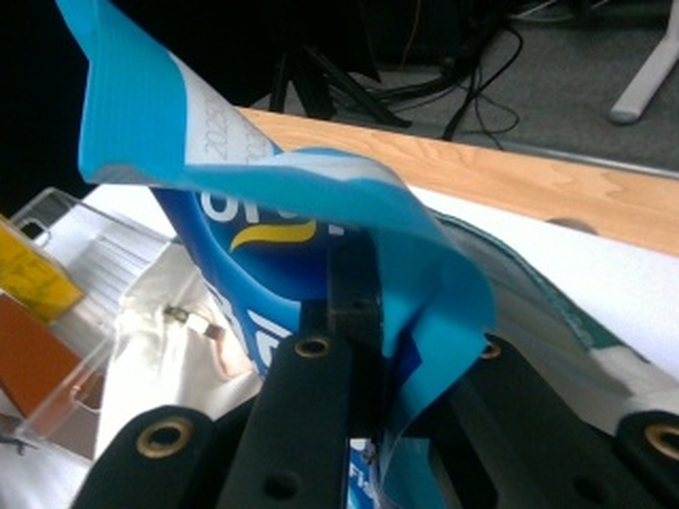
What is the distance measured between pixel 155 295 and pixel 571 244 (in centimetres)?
27.4

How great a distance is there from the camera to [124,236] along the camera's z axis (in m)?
0.506

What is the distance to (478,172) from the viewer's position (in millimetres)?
424

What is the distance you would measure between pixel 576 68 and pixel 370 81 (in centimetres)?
67.7

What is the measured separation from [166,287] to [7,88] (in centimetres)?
109.4

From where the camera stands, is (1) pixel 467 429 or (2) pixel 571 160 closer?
(1) pixel 467 429

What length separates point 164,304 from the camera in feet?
0.900

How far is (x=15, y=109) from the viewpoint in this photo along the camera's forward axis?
1.059m

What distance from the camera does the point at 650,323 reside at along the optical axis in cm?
27.0

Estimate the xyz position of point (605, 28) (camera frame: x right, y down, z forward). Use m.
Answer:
(0.889, -0.756, 1.560)

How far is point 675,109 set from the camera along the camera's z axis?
1.228 meters

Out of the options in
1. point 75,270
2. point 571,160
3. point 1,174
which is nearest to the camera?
point 75,270

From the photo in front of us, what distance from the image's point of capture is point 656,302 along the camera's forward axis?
27.7 cm

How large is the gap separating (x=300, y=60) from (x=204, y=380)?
4.833ft

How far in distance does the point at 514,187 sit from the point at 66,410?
0.375m

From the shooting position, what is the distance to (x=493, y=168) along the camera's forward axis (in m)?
0.422

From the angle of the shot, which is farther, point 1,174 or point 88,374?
point 1,174

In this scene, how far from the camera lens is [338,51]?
1.563 metres

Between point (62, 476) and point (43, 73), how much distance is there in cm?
108.9

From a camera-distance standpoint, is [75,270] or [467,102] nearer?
[75,270]

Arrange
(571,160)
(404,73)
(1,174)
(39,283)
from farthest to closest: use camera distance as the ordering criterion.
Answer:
1. (404,73)
2. (571,160)
3. (1,174)
4. (39,283)

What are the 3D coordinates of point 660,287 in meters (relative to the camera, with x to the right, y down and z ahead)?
(0.193, 0.020, 0.282)

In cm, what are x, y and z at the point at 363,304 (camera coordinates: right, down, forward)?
(0.4, 0.9, 8.2)
